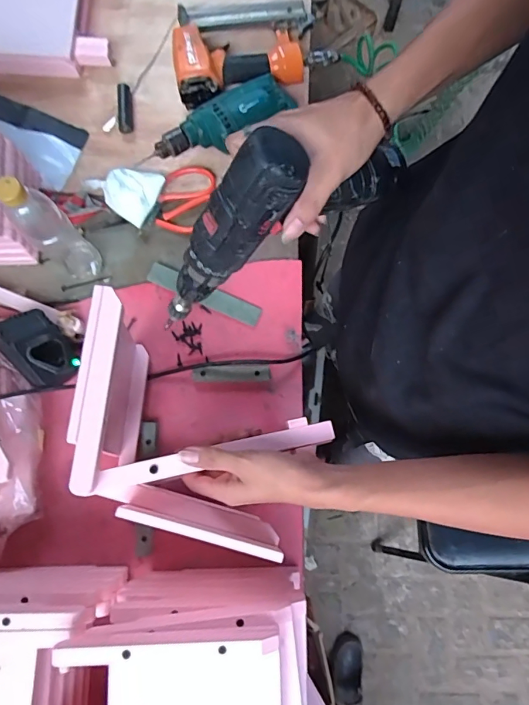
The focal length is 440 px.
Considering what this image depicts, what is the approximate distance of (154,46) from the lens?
754 mm

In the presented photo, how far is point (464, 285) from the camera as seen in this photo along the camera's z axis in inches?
12.50

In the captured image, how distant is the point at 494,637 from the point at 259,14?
4.969 ft

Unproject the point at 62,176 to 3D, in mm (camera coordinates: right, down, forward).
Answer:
(-299, -260, 703)

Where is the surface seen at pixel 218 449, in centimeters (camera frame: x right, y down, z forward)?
(-4.2, 9.6, 41.9)

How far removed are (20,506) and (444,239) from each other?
556 mm

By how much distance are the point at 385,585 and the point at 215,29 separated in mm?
1316

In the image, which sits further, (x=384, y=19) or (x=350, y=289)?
(x=384, y=19)

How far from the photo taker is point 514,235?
0.270m

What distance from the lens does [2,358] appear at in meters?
0.603

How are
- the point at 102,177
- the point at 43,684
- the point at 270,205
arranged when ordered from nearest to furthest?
the point at 270,205 < the point at 43,684 < the point at 102,177

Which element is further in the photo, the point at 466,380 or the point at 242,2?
the point at 242,2

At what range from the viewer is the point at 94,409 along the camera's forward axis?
42.5 centimetres

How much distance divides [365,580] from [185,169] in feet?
3.687

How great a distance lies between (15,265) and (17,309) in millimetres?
73

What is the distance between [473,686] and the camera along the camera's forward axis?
1095 millimetres

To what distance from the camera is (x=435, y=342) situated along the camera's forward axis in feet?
1.170

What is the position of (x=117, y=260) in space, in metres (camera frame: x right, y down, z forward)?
(-0.218, -0.135, 0.691)

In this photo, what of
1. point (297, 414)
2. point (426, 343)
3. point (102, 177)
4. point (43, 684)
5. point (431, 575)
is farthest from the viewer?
point (431, 575)

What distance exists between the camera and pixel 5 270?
2.221 feet

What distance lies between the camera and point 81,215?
0.677 meters

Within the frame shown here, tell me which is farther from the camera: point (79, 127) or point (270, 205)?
point (79, 127)

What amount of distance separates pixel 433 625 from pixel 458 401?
1111 millimetres
